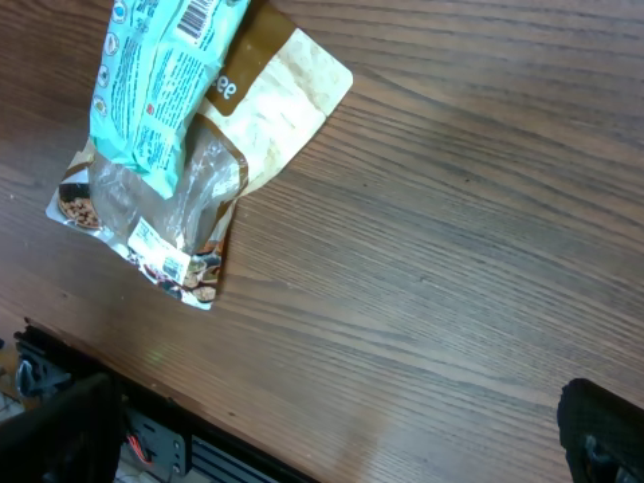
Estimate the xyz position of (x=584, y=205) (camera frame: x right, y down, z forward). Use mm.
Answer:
(136, -18, 216)

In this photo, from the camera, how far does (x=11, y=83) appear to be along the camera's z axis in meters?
0.377

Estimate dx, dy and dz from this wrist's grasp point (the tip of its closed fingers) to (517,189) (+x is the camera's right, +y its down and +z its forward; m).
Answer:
(0.099, -0.062, 0.133)

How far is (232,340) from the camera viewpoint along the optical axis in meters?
0.382

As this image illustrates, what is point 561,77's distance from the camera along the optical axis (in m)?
0.199

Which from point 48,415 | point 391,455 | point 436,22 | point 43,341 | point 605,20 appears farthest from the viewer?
point 43,341

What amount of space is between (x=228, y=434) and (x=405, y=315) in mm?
257

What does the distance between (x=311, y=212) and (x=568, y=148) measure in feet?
0.515

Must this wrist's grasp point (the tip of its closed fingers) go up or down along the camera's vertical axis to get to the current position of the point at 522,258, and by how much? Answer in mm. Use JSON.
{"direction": "up", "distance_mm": 25}

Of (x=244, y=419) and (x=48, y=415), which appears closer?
(x=48, y=415)

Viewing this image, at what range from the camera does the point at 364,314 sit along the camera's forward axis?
308 millimetres

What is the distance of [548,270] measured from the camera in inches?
9.35

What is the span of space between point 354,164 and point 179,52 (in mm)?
115

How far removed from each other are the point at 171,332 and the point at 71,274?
0.418 ft

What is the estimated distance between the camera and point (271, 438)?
0.416 m

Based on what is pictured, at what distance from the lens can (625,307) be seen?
8.90 inches

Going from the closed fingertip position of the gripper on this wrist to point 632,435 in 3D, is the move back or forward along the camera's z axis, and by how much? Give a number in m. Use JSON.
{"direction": "back", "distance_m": 0.027}

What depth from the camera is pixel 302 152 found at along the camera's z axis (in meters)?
0.278

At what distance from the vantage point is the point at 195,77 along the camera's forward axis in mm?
242

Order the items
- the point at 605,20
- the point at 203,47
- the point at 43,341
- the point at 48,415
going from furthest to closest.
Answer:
1. the point at 43,341
2. the point at 203,47
3. the point at 605,20
4. the point at 48,415

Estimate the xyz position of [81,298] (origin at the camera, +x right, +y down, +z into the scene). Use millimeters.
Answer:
(-248, 59, 465)

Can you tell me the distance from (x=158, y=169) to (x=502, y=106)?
196 mm

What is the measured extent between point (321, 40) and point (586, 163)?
156 millimetres

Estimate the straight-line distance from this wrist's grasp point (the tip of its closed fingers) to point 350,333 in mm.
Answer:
229

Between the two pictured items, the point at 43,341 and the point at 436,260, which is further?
the point at 43,341

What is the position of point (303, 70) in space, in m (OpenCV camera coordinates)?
(-0.010, -0.097, 0.247)
